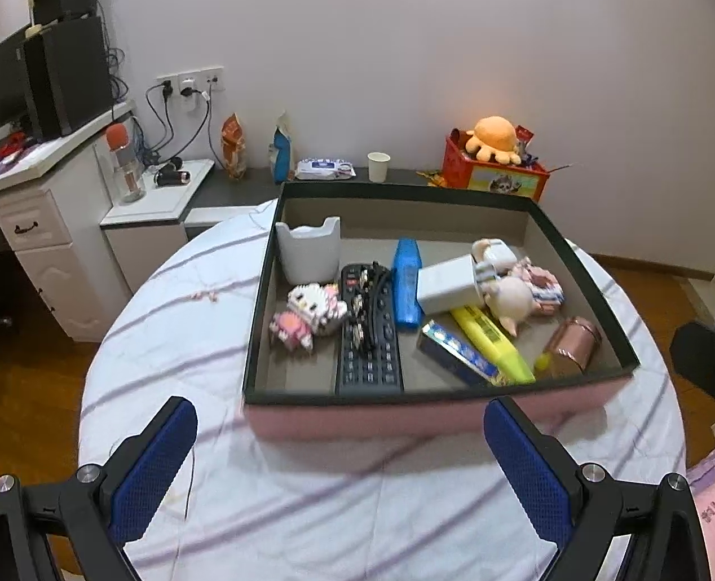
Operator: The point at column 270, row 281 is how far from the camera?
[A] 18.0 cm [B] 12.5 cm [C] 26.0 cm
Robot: C
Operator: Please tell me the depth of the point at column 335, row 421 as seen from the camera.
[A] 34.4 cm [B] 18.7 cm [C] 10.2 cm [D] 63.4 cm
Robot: B
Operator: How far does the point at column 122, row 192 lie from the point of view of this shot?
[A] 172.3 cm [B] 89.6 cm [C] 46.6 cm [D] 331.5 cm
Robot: B
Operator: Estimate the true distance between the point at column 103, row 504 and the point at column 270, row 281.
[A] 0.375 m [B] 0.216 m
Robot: B
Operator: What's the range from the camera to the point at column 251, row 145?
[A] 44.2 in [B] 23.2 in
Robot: A
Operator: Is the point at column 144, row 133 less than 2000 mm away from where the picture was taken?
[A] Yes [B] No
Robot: A
